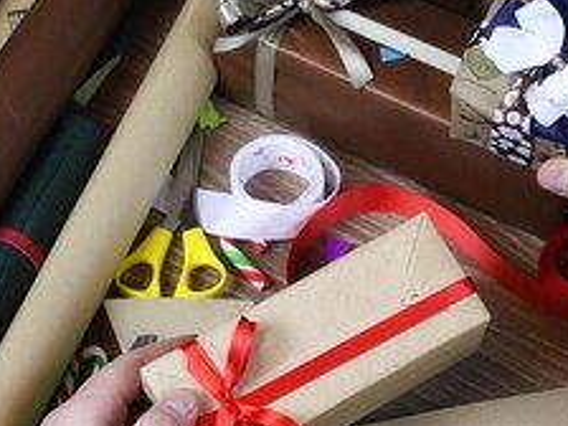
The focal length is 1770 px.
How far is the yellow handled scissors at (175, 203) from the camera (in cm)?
135.7
